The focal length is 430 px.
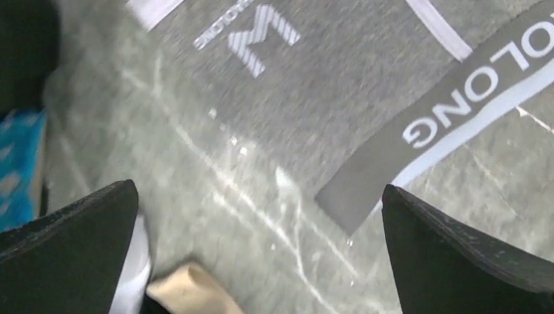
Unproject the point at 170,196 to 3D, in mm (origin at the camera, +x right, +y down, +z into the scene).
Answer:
(-69, 25, 279)

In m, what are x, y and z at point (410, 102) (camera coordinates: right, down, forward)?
(0.077, -0.032, 0.249)

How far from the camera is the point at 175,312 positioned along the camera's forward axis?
29.0cm

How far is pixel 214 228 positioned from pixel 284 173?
0.060m

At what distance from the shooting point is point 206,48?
0.249 meters

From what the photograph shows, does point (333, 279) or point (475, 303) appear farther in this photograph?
point (333, 279)

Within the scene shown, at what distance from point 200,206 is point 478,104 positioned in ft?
0.592

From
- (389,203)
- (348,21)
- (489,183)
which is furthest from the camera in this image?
(489,183)

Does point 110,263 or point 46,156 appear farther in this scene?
point 46,156

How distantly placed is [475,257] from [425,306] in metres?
0.029

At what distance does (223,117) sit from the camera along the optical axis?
261 mm

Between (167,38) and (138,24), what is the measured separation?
19 millimetres

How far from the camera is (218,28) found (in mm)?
245

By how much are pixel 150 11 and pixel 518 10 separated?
0.675 ft

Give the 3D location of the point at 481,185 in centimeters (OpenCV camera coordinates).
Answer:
(12.4, 1.7, 26.1)

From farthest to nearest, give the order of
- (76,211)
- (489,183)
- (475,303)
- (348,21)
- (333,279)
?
(333,279) > (489,183) > (348,21) > (76,211) > (475,303)

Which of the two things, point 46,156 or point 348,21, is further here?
point 46,156

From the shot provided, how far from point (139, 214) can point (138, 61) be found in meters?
0.100

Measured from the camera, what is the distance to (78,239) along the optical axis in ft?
0.349

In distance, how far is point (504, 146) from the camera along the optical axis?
0.253 metres

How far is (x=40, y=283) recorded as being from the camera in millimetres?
90

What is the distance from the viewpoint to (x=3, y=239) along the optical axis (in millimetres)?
91

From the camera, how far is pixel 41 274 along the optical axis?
0.296 ft
